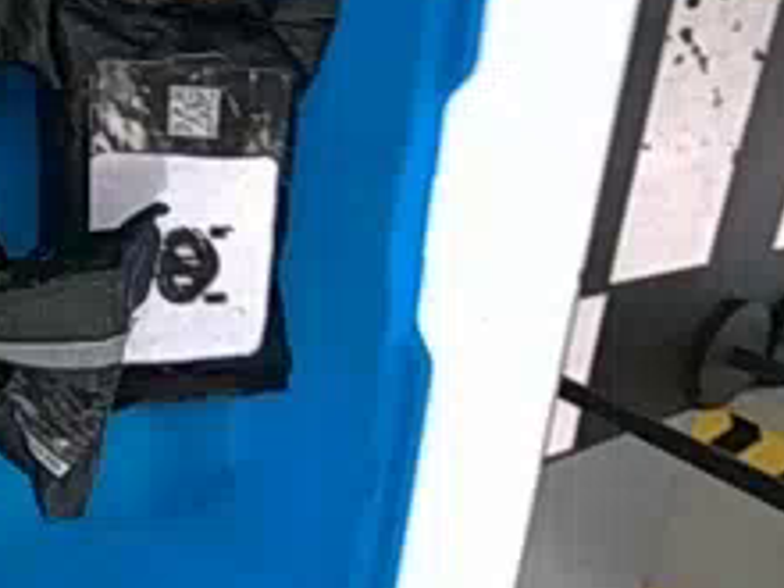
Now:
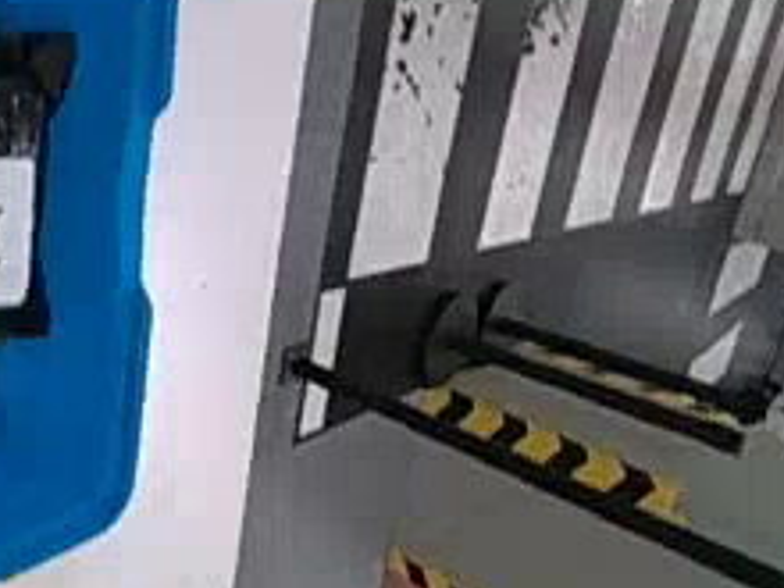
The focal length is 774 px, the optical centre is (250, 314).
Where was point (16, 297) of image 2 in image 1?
[248, 345]
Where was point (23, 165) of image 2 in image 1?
[260, 168]
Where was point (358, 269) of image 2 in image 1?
[623, 271]
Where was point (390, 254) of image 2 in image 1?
[663, 255]
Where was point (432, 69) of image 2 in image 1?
[726, 37]
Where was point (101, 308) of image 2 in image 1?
[361, 362]
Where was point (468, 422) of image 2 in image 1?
[753, 453]
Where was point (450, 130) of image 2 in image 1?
[745, 108]
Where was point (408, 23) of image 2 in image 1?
out of view
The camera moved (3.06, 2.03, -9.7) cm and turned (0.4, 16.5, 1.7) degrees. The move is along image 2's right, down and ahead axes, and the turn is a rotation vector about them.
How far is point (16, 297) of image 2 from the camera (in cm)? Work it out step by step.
In image 1: (248, 345)
Lens distortion: small
With the camera's turn undone = (248, 345) rotated by (-0.4, -16.5, -1.7) degrees = (20, 355)
Disparity in y = 355 − 297 = 58 px
Pixels from centre = 355 − 314 = 41 px
Depth = (focal length × move down − pixels from centre × move ahead) / disparity = (774 × 2.03 − 41 × (-9.7)) / 58 = (1571.22 − (-397.7)) / 58 = 1968.92 / 58 = 33.9 cm
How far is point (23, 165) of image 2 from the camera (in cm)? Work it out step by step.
In image 1: (260, 168)
Lens distortion: small
With the camera's turn undone = (260, 168) rotated by (-0.4, -16.5, -1.7) degrees = (27, 171)
Disparity in y = 171 − 165 = 6 px, too small to triangulate
Depth by eye ≈ 31.6 cm
